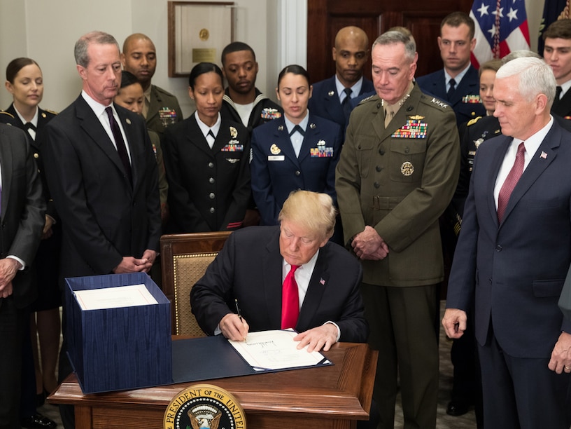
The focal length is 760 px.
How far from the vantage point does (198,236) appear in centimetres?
299

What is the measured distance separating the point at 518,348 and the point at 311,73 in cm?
327

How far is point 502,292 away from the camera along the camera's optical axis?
2571 mm

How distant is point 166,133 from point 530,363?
2.32m

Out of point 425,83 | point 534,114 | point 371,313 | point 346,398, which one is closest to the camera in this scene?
point 346,398

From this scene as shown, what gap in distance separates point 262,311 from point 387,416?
1137 mm

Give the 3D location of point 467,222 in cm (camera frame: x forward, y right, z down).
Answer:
(277, 67, 3)

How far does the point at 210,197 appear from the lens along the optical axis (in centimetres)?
401

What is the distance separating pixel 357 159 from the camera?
3.52 metres

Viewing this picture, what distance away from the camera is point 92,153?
3286 mm

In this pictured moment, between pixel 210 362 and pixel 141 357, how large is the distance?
257 mm

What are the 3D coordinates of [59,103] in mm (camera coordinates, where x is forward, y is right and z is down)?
(5410, -1599, -784)

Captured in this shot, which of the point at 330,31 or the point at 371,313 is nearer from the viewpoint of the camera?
the point at 371,313

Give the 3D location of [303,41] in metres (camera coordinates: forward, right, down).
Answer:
(5.31, 0.12, -1.21)

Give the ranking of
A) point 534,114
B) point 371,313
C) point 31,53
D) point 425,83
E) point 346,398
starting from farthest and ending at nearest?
point 31,53 > point 425,83 > point 371,313 > point 534,114 > point 346,398

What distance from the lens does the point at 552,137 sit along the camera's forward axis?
8.16 ft

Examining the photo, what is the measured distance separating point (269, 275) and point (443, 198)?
1.02 metres

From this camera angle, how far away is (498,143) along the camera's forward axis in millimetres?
2686

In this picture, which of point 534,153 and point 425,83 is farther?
point 425,83

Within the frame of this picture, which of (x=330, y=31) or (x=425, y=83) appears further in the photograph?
(x=330, y=31)

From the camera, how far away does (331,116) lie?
4.51 meters

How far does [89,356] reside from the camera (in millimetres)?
1970

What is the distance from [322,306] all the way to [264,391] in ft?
2.19
